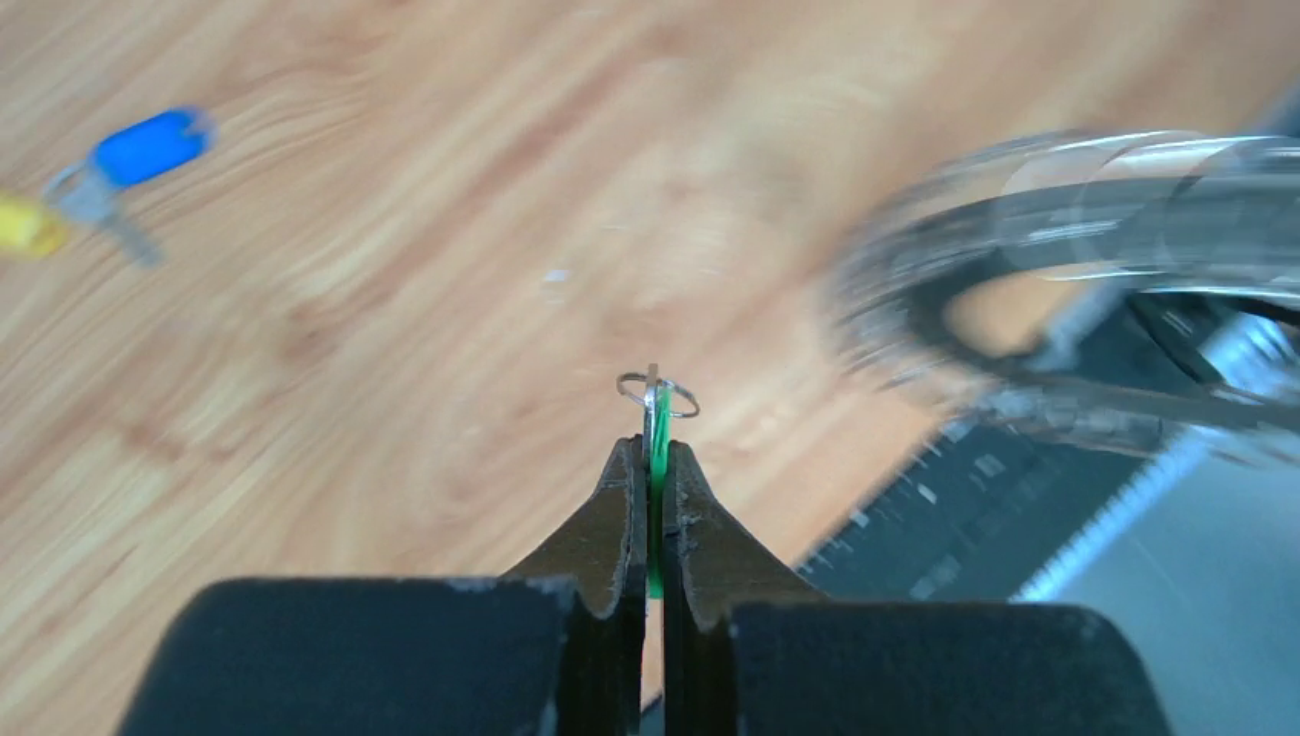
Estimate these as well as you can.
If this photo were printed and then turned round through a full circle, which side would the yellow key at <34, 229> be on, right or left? left
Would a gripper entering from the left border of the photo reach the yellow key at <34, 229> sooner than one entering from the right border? yes
